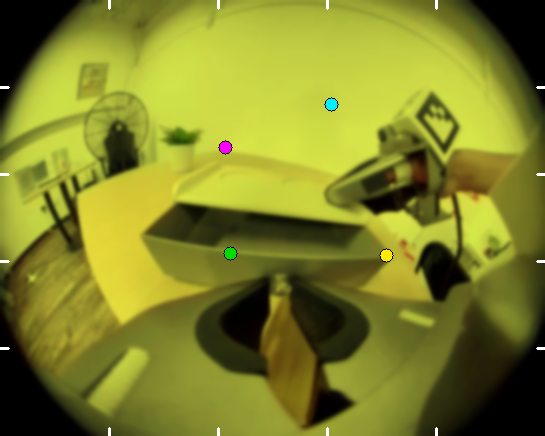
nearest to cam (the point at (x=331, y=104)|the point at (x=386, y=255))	point at (x=386, y=255)
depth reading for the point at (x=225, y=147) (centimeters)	96
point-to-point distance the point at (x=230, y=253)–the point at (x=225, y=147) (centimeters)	111
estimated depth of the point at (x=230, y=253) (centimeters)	10
